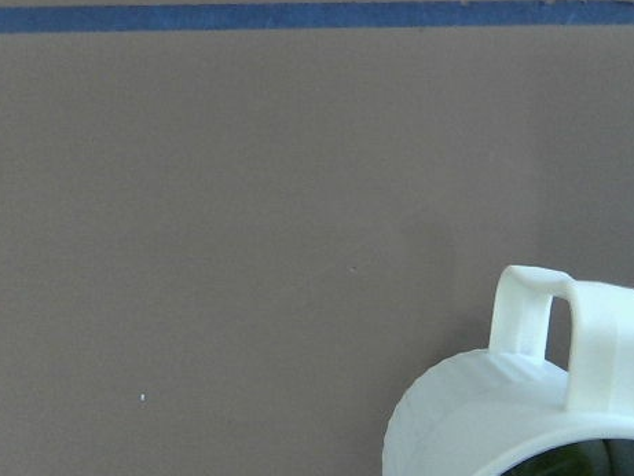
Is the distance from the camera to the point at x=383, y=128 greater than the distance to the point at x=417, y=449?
Yes.
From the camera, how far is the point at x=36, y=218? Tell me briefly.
The z-distance from the camera to the point at x=36, y=218 is 246mm.
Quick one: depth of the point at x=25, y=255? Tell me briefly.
From the viewpoint of this photo, the point at x=25, y=255 is 246mm away.
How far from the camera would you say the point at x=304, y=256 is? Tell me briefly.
From the viewpoint of this photo, the point at x=304, y=256 is 244mm away.
